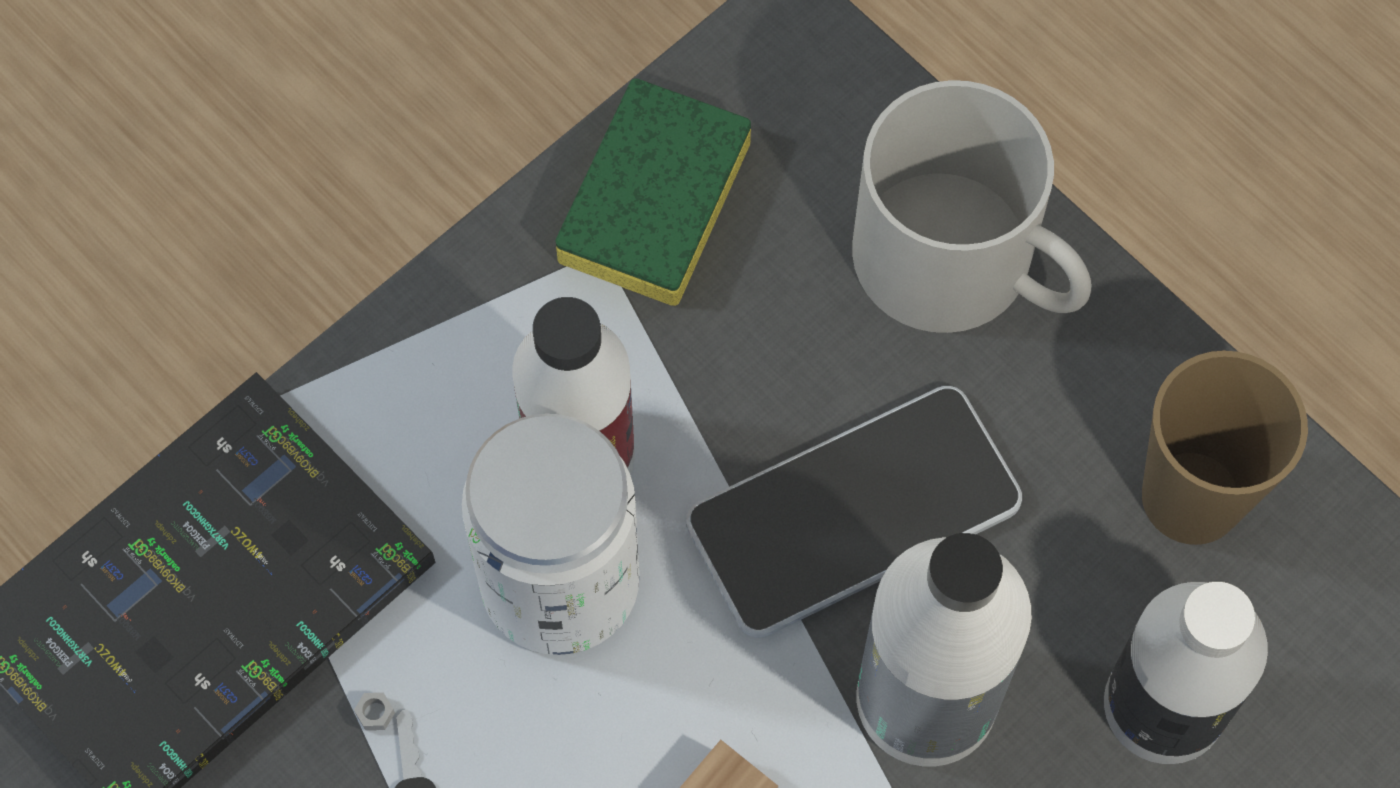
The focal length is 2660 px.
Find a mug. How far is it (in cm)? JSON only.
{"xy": [963, 195], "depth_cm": 136.0}
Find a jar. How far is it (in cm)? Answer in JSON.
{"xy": [552, 533], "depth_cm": 115.3}
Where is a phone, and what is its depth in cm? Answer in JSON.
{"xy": [851, 510], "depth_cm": 128.9}
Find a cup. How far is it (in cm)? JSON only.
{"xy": [1219, 443], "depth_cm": 129.1}
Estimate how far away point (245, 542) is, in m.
1.27
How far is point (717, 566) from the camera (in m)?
1.28
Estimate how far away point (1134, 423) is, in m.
1.32
